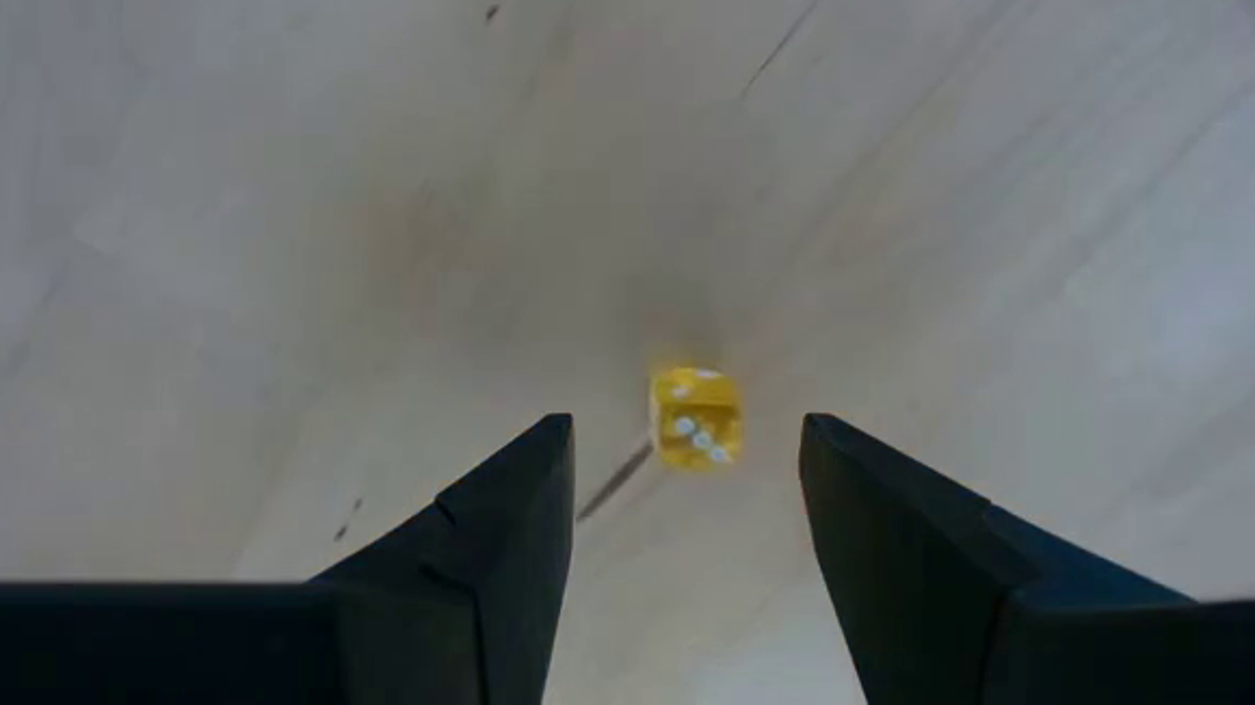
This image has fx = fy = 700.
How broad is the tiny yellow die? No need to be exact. 17mm
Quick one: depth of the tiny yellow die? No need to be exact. 130mm
